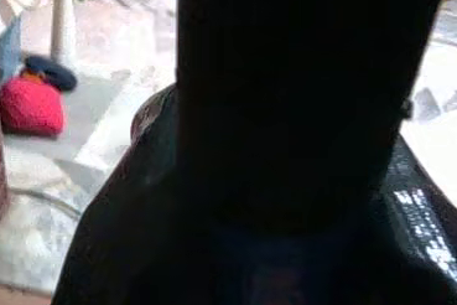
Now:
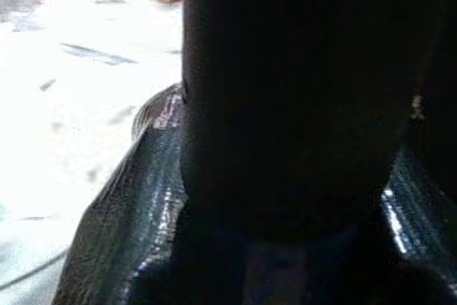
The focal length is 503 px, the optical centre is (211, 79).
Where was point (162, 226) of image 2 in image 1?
moved
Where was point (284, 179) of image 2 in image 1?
on the gripper
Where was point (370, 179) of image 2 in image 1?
on the gripper
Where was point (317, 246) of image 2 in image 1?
on the gripper
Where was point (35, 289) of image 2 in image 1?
hidden
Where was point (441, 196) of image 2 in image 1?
on the gripper
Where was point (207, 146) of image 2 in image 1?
on the gripper
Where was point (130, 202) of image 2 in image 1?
on the gripper
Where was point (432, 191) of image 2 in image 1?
on the gripper
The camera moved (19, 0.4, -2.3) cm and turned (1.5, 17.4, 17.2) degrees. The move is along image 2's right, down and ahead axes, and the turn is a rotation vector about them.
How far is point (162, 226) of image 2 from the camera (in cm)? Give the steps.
Same point in image 1: it moved, so can't triangulate
Estimated depth ≈ 5.7 cm
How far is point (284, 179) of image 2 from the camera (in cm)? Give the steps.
Same point in image 1: it moves with the camera, so can't triangulate
Estimated depth ≈ 5.4 cm
